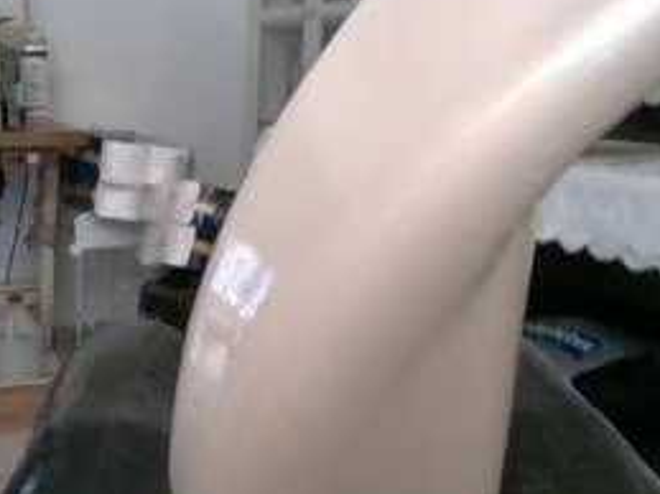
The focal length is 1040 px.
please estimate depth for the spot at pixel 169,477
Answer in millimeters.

roughly 63 millimeters

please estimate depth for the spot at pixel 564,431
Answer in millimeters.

roughly 74 millimeters

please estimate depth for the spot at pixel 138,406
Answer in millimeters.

roughly 68 millimeters

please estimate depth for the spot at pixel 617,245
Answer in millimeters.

roughly 1393 millimeters

